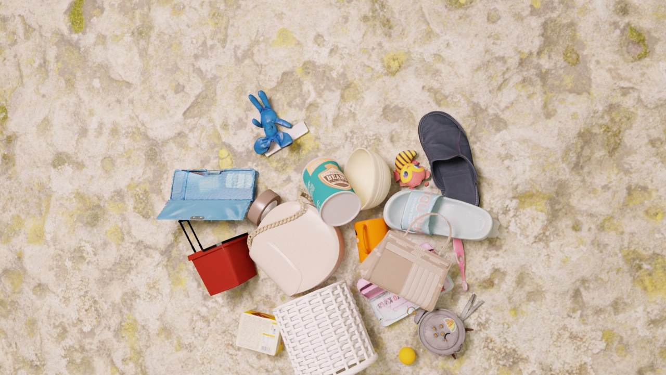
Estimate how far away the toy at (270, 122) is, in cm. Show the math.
Endpoints: (260, 90), (267, 151)
Actual size ≈ 15.9 cm
Apparent size = √((267 − 260)² + (151 − 90)²) = 61 px
Focal length ≈ 480 px
Distance from the camera = focal length × actual size / apparent size = 480 × 15.9 / 61 = 125.1 cm
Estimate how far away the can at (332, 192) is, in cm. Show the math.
Endpoints: (315, 158), (348, 222)
Actual size ≈ 17.1 cm
Apparent size = √((348 − 315)² + (222 − 158)²) = 72 px
Distance from the camera = focal length × actual size / apparent size = 480 × 17.1 / 72 = 114.0 cm
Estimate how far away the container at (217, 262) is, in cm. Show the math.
Endpoints: (190, 223), (209, 294)
Actual size ≈ 18.1 cm
Apparent size = √((209 − 190)² + (294 − 223)²) = 73 px
Distance from the camera = focal length × actual size / apparent size = 480 × 18.1 / 73 = 119.0 cm
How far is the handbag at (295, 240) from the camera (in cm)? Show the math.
Endpoints: (265, 215), (328, 278)
Actual size ≈ 21.6 cm
Apparent size = √((328 − 265)² + (278 − 215)²) = 89 px
Distance from the camera = focal length × actual size / apparent size = 480 × 21.6 / 89 = 116.5 cm
